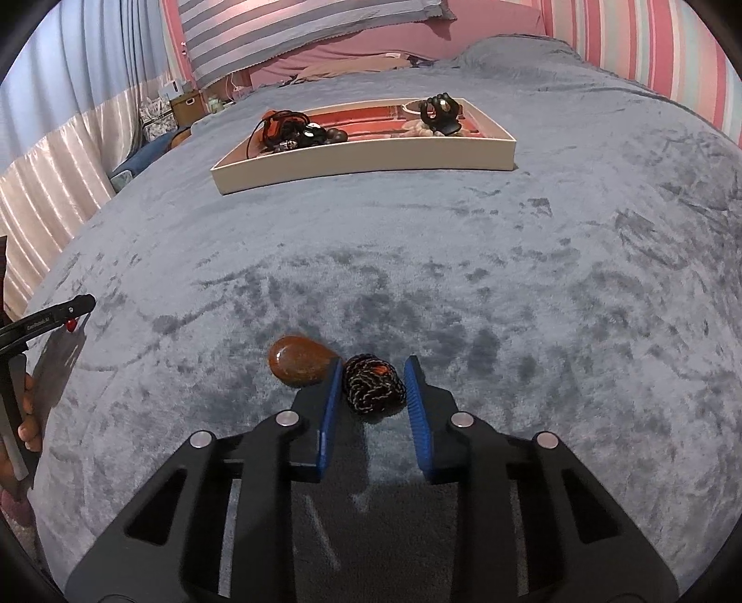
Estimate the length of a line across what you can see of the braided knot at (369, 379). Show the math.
Physical span ≈ 2.8 cm
Edge pixels: (359, 354), (384, 414)
Span in pixels = √((384 - 359)² + (414 - 354)²) = 65 px
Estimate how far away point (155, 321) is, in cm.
16.4
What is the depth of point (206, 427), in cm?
11.3
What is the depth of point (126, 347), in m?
0.151
